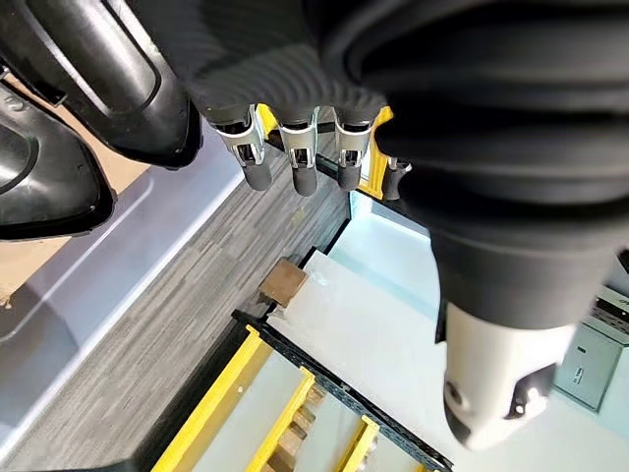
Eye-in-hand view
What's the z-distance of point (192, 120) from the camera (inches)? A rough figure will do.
14
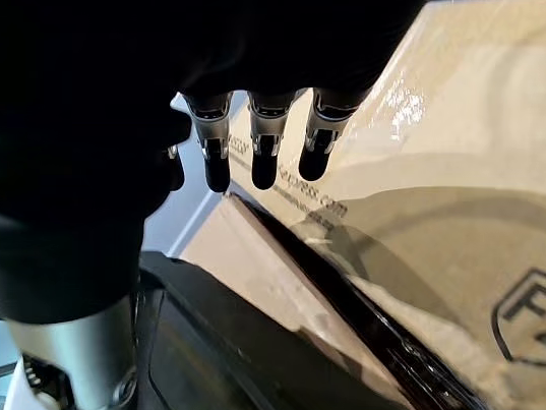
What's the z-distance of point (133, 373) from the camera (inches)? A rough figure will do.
3
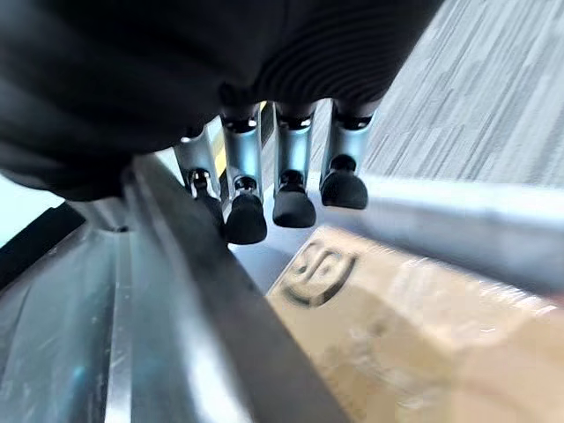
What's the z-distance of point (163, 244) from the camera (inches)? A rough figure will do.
3
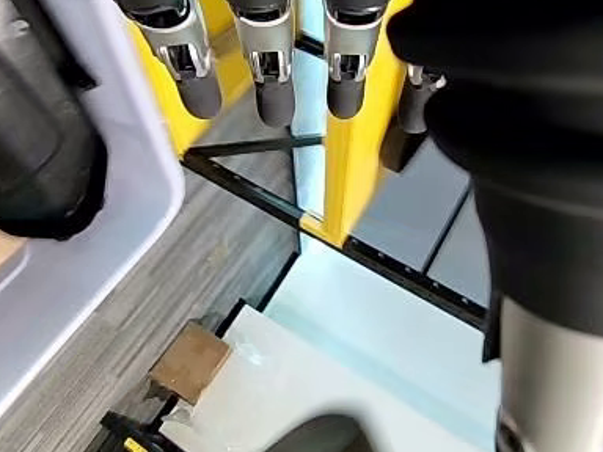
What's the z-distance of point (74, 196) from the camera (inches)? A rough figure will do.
15
